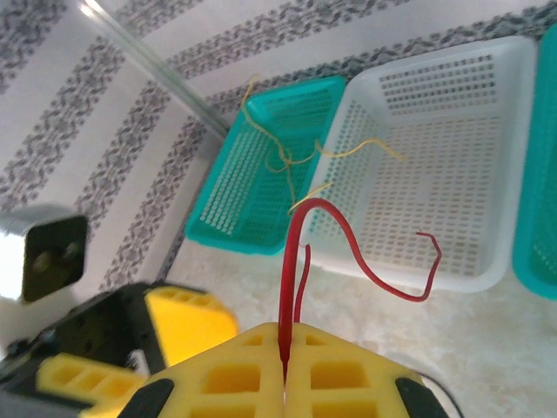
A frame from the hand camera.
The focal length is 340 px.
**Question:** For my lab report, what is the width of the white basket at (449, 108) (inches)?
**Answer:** 10.6

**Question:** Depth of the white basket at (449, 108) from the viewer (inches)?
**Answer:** 21.6

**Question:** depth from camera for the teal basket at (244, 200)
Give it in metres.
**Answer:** 0.747

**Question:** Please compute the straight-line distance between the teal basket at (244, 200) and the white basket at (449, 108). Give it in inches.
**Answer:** 16.8

